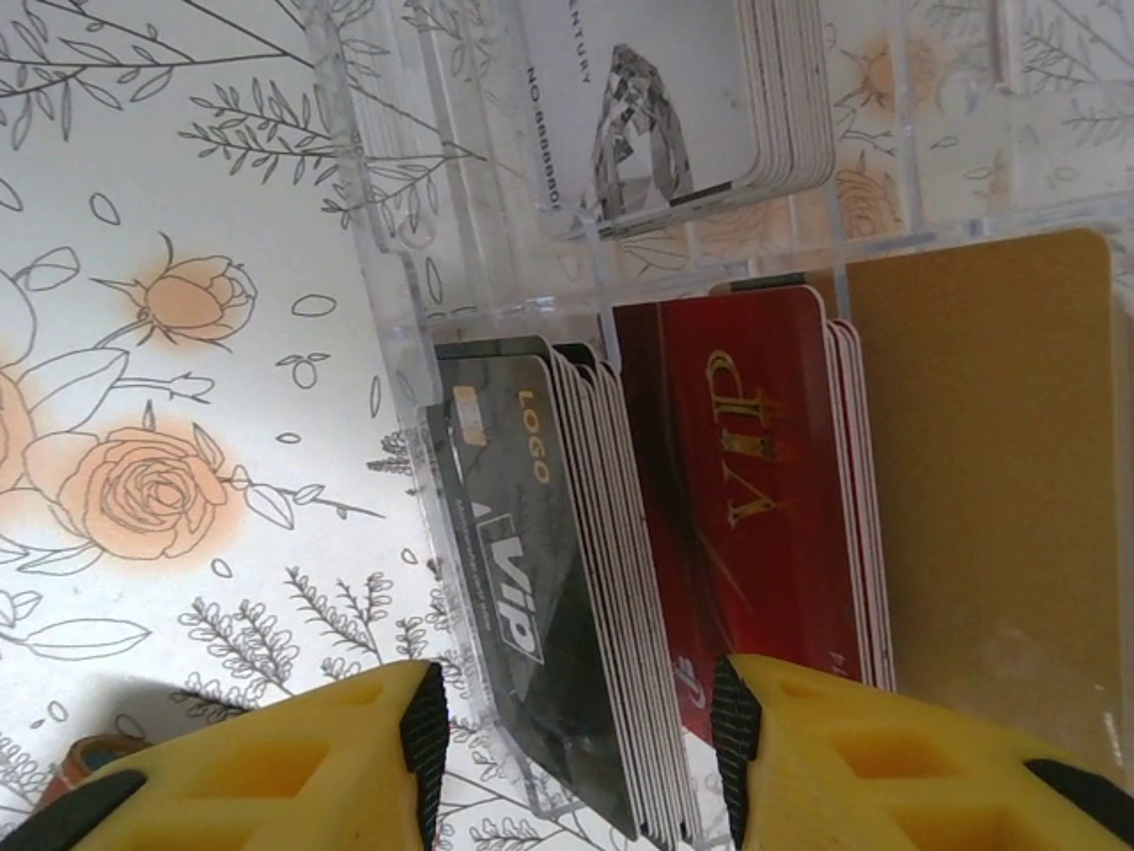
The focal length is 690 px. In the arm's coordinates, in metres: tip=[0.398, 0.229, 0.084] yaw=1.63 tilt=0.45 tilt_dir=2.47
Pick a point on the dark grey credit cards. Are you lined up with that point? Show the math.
Dark grey credit cards: pixel (532, 569)
Going straight down, the gripper lands at: (526, 612)
Error right in the picture ≈ 0.001 m
Error up in the picture ≈ 0.007 m
Picture right, in the arm's axes = (cos(yaw), sin(yaw)) = (cos(1.63), sin(1.63)) = (-0.059, 0.998)
Picture up, in the arm's axes = (-sin(yaw), cos(yaw)) = (-0.998, -0.059)
Move = error right × picture right + error up × picture up = 0.001 × (-0.059, 0.998) + 0.007 × (-0.998, -0.059) = (-0.007, 0.001) m
Goal = tip + move = (0.398, 0.229) + (-0.007, 0.001) = (0.391, 0.230) m
Length of the move = √((-0.007)² + 0.001²) = 0.007 m
Lined up (within 0.02 m)? 0.007 < 0.02, so yes
